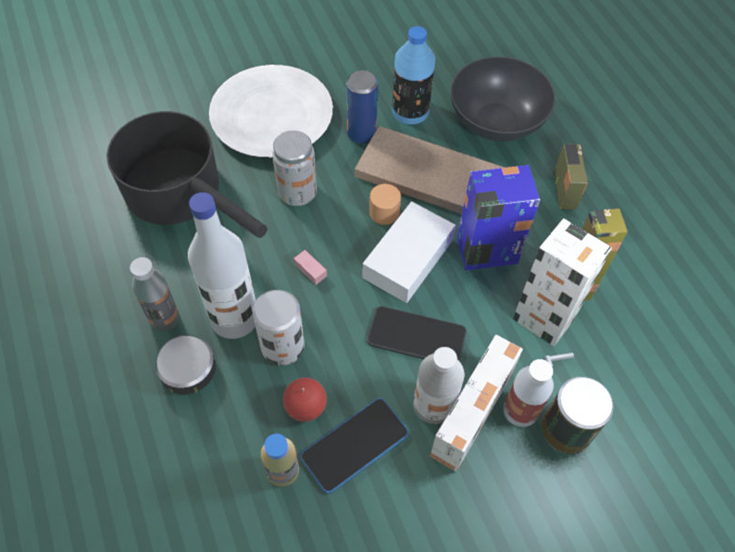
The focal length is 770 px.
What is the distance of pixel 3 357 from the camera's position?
3.822 ft

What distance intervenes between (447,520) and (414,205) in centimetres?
50.0

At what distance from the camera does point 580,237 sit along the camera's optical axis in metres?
1.042

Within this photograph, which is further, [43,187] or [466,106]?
[466,106]

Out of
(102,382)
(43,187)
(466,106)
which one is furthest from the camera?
(466,106)

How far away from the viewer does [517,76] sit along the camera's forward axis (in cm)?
143.0

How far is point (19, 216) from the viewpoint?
1.300 meters

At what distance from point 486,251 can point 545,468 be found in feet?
1.118

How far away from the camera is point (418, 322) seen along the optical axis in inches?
47.12

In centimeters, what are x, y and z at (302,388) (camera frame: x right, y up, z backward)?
(-9.2, -15.9, -108.5)

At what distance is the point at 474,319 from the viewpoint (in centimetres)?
121.0

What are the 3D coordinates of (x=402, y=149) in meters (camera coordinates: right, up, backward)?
(0.061, 0.223, -1.358)

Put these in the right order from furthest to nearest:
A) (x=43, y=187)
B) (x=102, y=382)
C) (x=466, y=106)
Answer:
(x=466, y=106), (x=43, y=187), (x=102, y=382)

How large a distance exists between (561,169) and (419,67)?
0.973ft

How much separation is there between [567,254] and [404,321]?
0.287 m

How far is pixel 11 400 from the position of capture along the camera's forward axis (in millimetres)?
1130

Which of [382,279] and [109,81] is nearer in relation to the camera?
[382,279]

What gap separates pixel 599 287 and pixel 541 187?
0.214 m

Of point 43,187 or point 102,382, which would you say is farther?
point 43,187

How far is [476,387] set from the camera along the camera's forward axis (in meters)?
1.056

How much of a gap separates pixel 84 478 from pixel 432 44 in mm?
1013

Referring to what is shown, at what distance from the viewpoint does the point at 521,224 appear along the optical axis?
3.815 ft

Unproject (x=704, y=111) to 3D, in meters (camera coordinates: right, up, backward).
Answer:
(0.633, 0.308, -1.445)
